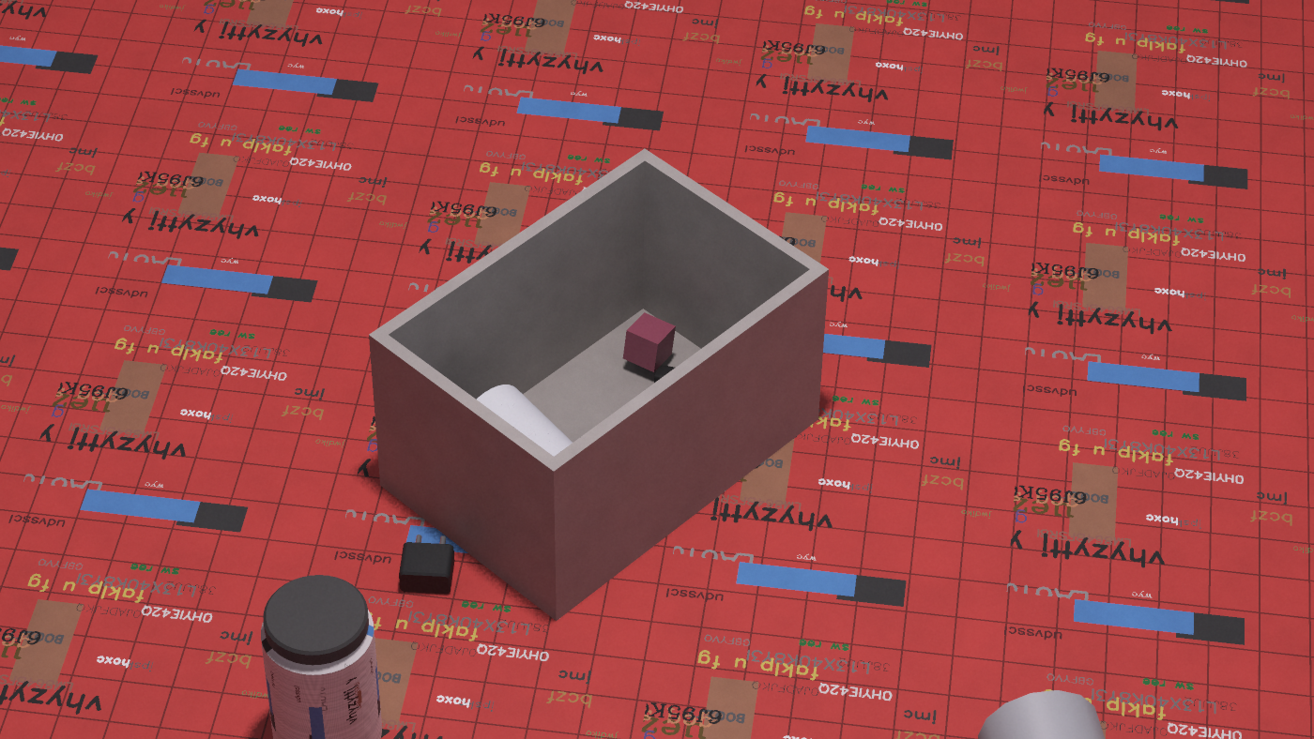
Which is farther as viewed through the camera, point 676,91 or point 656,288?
point 676,91

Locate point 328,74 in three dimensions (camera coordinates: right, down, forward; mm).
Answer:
(-299, -269, 2844)

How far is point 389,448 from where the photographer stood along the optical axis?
8.027ft

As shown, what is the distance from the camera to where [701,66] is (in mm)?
2858

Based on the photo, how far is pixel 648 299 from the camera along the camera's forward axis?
2.618 m

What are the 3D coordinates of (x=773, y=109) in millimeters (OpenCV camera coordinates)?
(105, -235, 2817)

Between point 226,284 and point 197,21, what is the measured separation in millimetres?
356

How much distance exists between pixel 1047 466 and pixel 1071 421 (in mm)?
55

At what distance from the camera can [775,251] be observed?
96.34 inches

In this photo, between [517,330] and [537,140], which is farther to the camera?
[537,140]

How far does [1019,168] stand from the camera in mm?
2765

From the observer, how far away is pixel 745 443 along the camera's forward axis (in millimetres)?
2475

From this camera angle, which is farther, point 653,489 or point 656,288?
point 656,288

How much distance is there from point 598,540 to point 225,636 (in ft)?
0.963

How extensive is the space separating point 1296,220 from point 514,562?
0.793m

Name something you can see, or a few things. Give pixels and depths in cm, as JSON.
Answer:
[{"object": "jar", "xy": [321, 661], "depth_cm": 219.6}]

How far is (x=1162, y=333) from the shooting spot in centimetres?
262.2

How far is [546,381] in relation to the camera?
2571 millimetres
